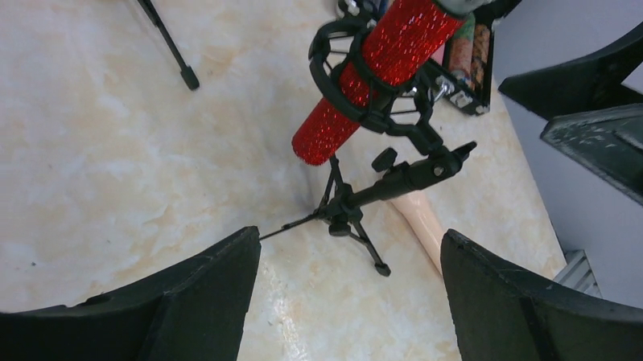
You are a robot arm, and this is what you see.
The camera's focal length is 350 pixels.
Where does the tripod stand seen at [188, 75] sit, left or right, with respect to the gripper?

Left.

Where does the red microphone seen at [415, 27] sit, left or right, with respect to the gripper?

Right.

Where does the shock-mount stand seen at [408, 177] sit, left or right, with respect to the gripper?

Right.

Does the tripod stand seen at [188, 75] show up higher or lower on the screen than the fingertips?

Higher.

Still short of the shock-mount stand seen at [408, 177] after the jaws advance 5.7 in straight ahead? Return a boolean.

False

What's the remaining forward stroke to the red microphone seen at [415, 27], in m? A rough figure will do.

0.11 m.

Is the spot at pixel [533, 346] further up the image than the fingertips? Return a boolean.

False.

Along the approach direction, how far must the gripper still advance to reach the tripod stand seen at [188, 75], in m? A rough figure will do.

0.22 m.

